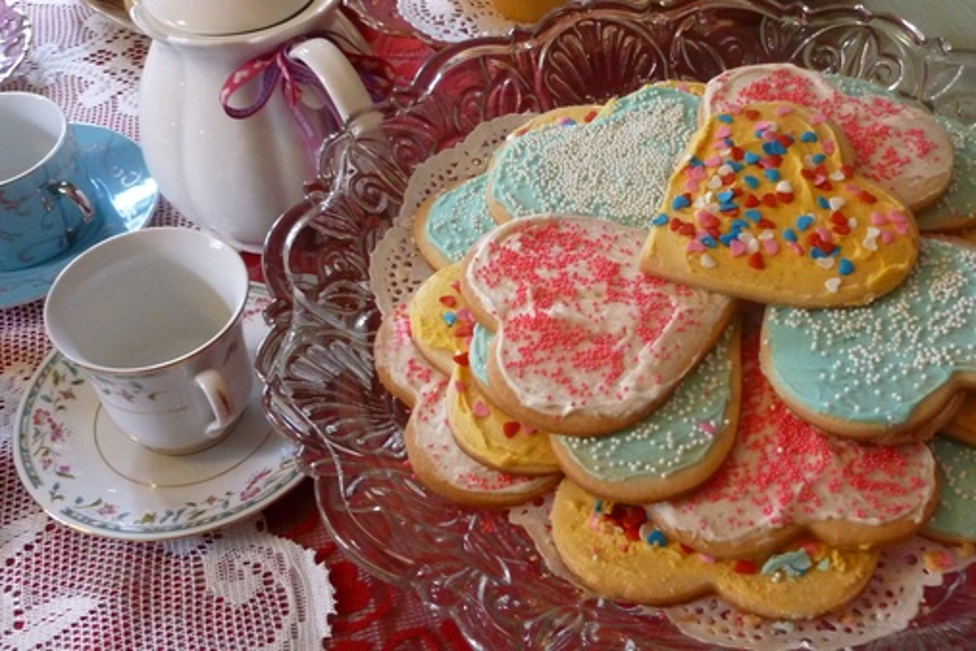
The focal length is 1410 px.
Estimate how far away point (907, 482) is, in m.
0.56
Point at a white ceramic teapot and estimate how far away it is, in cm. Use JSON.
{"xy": [239, 62], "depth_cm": 69.1}
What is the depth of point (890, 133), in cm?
63.5
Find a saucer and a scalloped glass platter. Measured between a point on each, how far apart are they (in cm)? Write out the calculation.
Saucer: at (137, 474), depth ≈ 65.8 cm
Scalloped glass platter: at (385, 4), depth ≈ 87.5 cm
Gap across the image ≈ 27.2 cm
Depth gap = 87.5 - 65.8 = 21.7 cm
Straight-line distance = sqrt(gap across the image^2 + depth gap^2) = sqrt(27.2^2 + 21.7^2) = 34.8 cm
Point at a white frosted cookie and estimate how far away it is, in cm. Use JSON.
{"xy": [911, 345], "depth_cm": 56.6}
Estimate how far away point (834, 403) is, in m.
0.55
